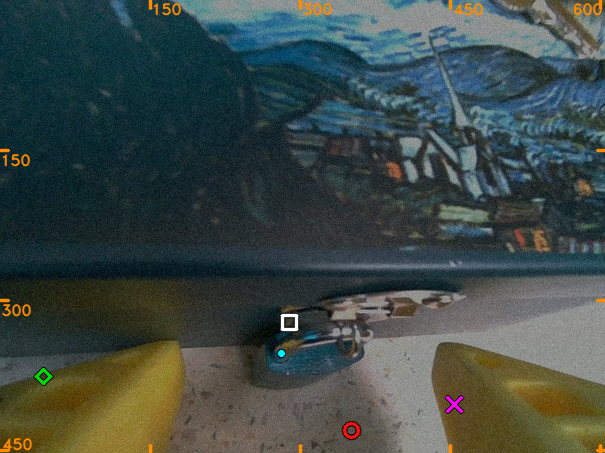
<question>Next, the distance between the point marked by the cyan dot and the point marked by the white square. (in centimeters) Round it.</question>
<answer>1</answer>
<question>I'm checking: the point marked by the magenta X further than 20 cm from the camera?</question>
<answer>no</answer>
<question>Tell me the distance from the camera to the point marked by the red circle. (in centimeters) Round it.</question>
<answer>10</answer>
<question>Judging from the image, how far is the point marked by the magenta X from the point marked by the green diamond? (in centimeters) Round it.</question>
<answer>9</answer>
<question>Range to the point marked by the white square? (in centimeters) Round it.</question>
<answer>8</answer>
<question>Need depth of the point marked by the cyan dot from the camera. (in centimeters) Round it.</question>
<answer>8</answer>
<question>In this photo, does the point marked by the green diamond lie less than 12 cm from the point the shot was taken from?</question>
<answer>yes</answer>
